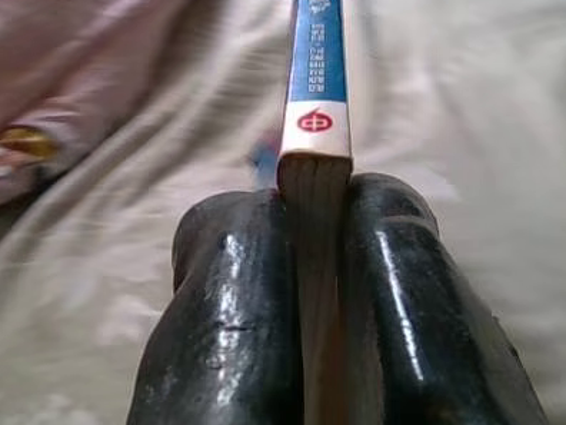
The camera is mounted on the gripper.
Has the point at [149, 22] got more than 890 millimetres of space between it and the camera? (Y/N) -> N.
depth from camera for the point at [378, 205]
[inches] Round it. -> 3 inches.
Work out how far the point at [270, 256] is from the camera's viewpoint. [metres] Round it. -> 0.07 metres.
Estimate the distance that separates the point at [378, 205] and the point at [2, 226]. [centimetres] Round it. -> 32 centimetres.
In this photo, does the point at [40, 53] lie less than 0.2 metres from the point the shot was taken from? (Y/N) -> N.
